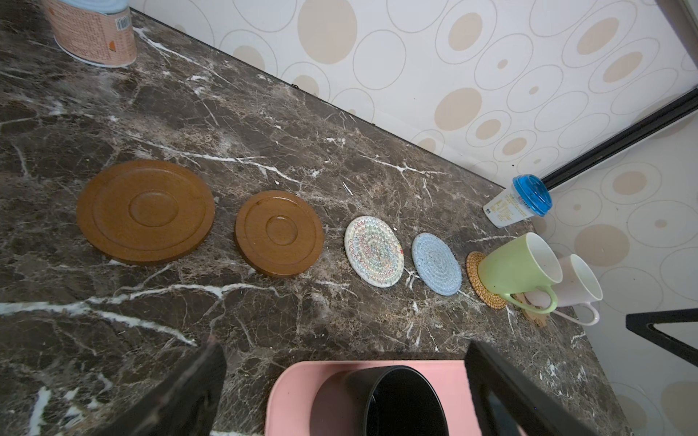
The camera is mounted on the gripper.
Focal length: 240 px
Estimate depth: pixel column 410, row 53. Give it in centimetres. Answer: 47.1 cm
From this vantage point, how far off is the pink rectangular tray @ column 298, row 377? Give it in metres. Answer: 0.241 m
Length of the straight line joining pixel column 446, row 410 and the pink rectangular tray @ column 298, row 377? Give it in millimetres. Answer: 201 mm
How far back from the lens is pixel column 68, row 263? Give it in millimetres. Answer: 203 mm
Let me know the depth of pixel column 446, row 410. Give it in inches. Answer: 12.1 in
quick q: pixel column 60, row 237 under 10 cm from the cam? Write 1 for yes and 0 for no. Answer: 0
